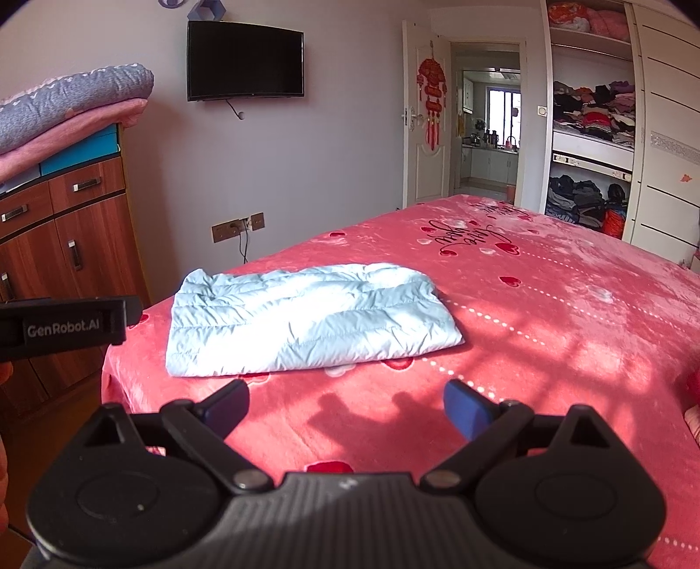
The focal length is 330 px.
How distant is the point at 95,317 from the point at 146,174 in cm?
125.0

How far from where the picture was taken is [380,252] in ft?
2.555

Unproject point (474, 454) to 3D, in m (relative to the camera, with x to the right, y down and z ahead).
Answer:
(0.028, 0.033, 0.065)

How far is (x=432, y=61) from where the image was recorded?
6.925ft

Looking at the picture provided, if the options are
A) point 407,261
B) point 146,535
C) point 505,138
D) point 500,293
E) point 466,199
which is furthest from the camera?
point 505,138

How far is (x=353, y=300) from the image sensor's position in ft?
1.481

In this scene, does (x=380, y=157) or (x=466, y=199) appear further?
(x=380, y=157)

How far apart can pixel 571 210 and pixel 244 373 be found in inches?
97.81

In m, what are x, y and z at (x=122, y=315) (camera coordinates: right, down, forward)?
(-0.193, 0.007, 0.229)

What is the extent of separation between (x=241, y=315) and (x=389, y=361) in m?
0.205

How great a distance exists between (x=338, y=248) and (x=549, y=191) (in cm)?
208.5

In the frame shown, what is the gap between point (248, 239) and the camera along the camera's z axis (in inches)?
64.27

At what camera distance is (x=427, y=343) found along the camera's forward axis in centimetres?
41.8

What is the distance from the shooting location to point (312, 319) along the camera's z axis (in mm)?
417

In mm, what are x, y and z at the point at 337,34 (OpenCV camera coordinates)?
(-81, -1667, 1487)

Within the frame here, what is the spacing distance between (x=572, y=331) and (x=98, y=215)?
127.3 centimetres

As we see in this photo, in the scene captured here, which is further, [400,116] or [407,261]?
[400,116]

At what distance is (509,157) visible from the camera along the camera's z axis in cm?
443.4

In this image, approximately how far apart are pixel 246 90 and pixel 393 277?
1293 mm

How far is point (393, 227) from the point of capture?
0.957 meters

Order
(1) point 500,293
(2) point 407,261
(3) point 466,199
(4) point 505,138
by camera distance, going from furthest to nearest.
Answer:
(4) point 505,138 → (3) point 466,199 → (2) point 407,261 → (1) point 500,293

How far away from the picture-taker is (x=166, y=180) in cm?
118.5

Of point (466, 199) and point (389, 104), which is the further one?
point (389, 104)
